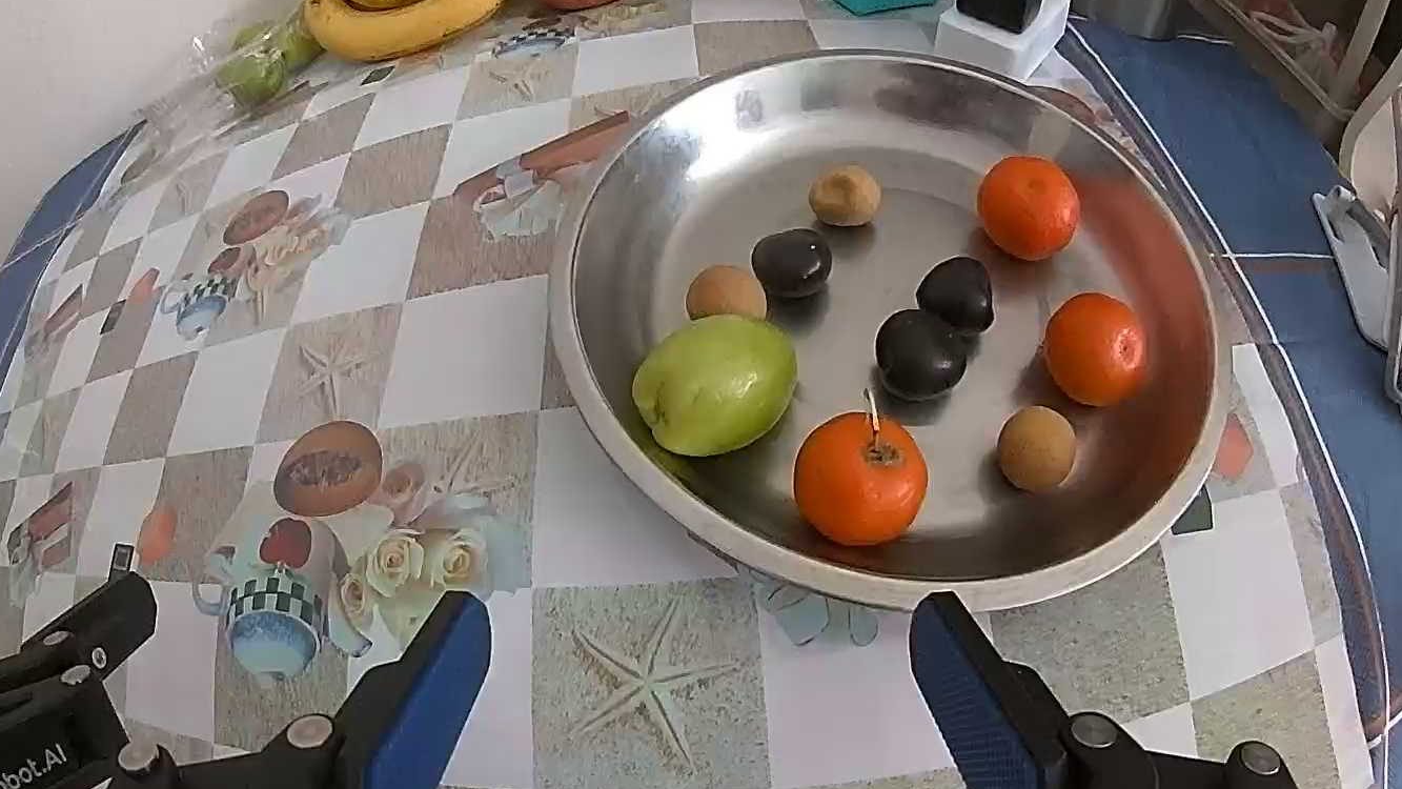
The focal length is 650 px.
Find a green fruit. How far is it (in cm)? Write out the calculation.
Location: (712, 387)
Edges: (647, 424), (790, 342)
Size in the image = sqrt((790 - 647)**2 + (424 - 342)**2) = 165 px
Actual size ~ 4.7 cm
Distance from the camera = focal length * actual size / size in the image = 650 * 4.7 / 165 = 18.5 cm
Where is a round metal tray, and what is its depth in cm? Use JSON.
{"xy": [718, 169], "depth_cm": 24.9}
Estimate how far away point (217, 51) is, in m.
0.40
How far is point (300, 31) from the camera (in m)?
0.36
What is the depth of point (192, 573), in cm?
19.9
